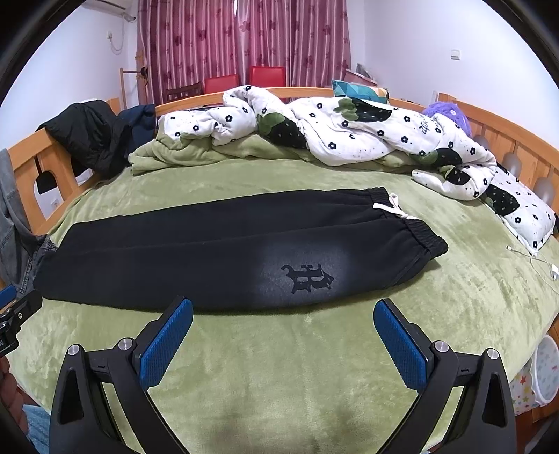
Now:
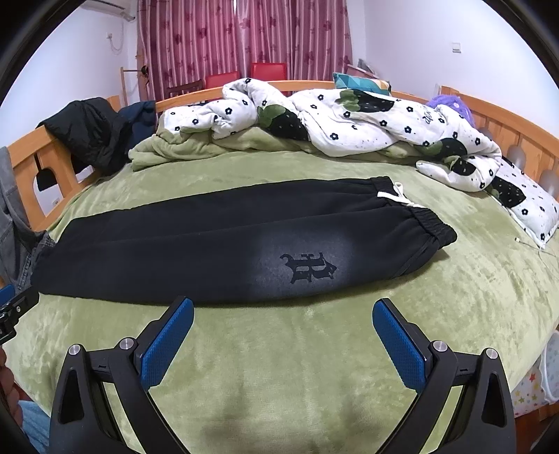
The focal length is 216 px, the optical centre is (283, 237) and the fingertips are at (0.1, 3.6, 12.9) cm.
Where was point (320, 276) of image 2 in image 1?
[319, 286]
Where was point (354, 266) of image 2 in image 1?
[350, 277]
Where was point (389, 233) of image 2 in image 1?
[384, 245]
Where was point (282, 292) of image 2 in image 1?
[283, 301]
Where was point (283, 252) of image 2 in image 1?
[284, 263]
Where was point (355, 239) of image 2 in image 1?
[352, 251]
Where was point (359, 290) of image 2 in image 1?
[354, 299]
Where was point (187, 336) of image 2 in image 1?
[190, 339]
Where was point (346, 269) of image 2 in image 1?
[343, 280]
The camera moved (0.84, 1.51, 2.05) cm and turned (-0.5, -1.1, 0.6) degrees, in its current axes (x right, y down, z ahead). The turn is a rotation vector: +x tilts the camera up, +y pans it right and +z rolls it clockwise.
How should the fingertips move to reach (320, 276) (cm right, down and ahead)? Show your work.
Same point in image 1: (319, 286)
Lens distortion: small
With the camera's turn undone = (319, 286) rotated by (0.5, 1.1, -0.6) degrees = (324, 284)
Shift in y = 284 - 276 = 8 px, too small to triangulate
Depth ≈ 27.4 cm
Right of the camera = (x - centre x) * depth / focal length = (320 - 283) * 27.4 / 216 = 4.7 cm
Down from the camera = (y - centre y) * depth / focal length = (276 - 237) * 27.4 / 216 = 4.9 cm
Offset = (right, down, depth) - fingertips = (4.7, 4.9, 27.4) - (0.1, 3.6, 12.9) = (4.6, 1.3, 14.5) cm
Would the fingertips close on that exact spot? no
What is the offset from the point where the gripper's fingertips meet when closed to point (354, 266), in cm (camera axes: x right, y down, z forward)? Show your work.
Same point in image 1: (350, 277)
Lens distortion: small
With the camera's turn undone = (350, 277) rotated by (0.5, 1.1, -0.6) degrees = (355, 275)
Shift in y = 275 - 266 = 9 px, too small to triangulate
Depth ≈ 28.3 cm
Right of the camera ≈ 9.7 cm
Down from the camera ≈ 3.9 cm
Offset = (right, down, depth) - fingertips = (9.7, 3.9, 28.3) - (0.1, 3.6, 12.9) = (9.6, 0.3, 15.4) cm
Would the fingertips close on that exact spot? no
